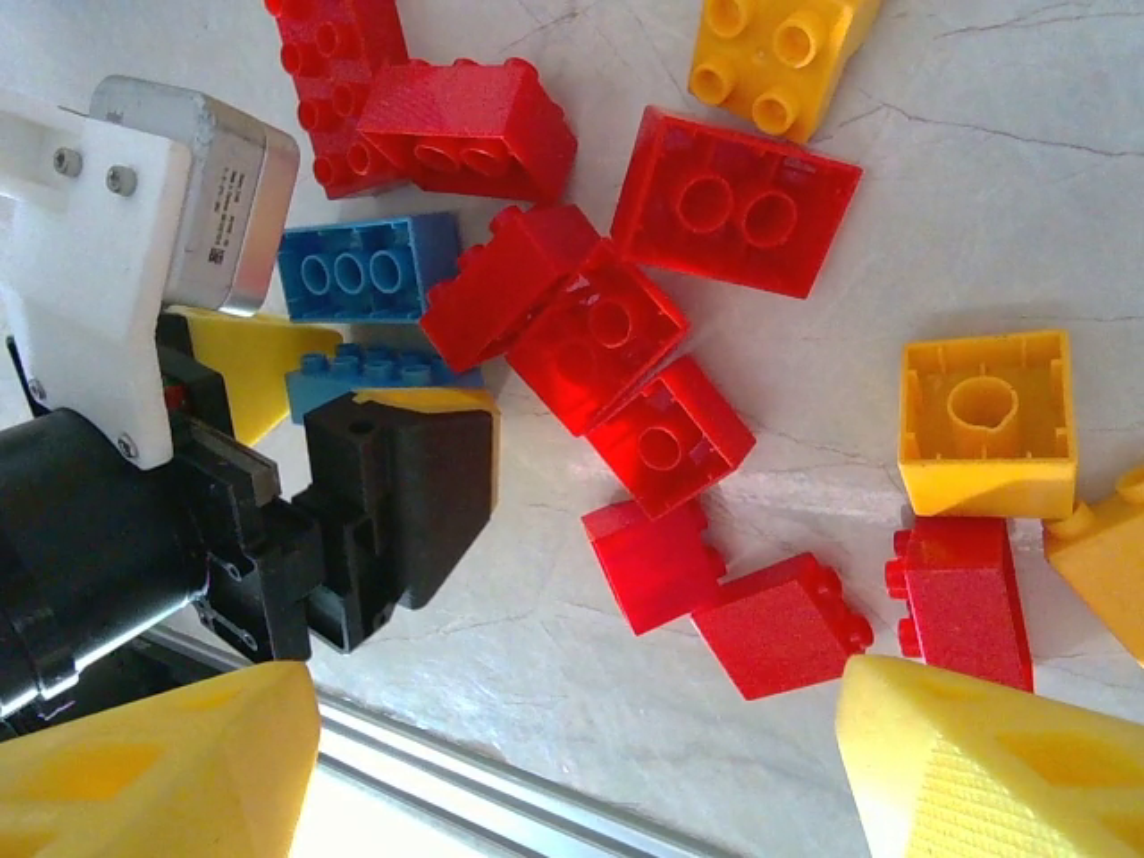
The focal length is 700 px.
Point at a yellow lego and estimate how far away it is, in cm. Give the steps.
Location: (987, 445)
Endpoints: (988, 336), (988, 515)
Size in the image = 515 - 336 = 179 px
Real size ≈ 4.0 cm
Distance = focal length × real size / size in the image = 700 × 4.0 / 179 = 15.6 cm
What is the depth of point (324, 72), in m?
0.204
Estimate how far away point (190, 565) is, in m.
0.165
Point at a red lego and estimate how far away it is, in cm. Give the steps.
Location: (721, 204)
Endpoints: (715, 277), (753, 137)
Size in the image = √((753 - 715)² + (277 - 137)²) = 145 px
Real size ≈ 3.1 cm
Distance = focal length × real size / size in the image = 700 × 3.1 / 145 = 15.0 cm
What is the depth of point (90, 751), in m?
0.070
